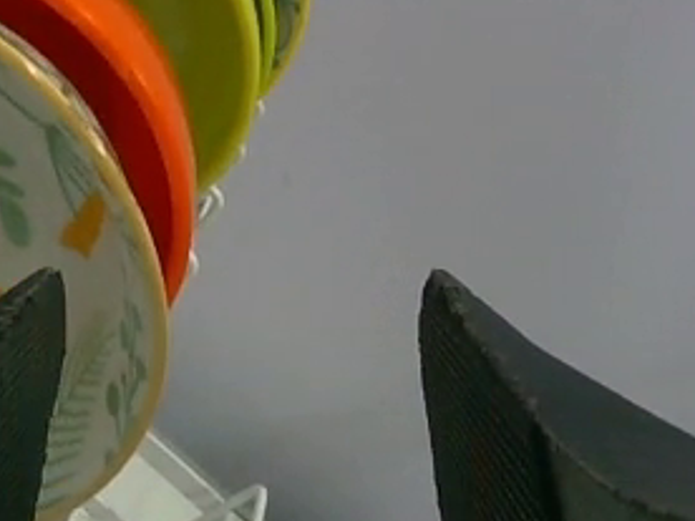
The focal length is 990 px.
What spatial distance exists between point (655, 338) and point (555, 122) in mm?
158

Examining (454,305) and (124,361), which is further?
(124,361)

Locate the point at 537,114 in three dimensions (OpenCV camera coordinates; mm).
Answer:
(105, -82, 547)

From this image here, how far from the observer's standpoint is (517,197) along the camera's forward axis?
0.577 meters

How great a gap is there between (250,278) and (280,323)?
1.53 inches

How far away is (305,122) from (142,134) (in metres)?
0.384

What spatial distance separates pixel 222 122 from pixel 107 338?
91mm

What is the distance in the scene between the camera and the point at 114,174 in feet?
0.495

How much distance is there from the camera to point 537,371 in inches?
4.22

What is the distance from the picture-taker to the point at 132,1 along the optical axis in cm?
24.6

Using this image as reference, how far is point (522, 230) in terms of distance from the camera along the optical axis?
1.930 feet

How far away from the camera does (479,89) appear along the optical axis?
544mm

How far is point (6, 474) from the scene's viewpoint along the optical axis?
116mm

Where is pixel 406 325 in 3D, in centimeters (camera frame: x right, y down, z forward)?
(3.7, 4.0, 63.4)

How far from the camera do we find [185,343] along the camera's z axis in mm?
653

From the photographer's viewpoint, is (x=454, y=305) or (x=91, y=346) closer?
(x=454, y=305)

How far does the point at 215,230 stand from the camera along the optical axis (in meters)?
0.606

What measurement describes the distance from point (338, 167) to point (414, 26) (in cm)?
9.7

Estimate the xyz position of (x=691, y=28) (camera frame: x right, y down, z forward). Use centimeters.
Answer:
(17.8, -12.0, 51.0)

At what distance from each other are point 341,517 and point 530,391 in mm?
652
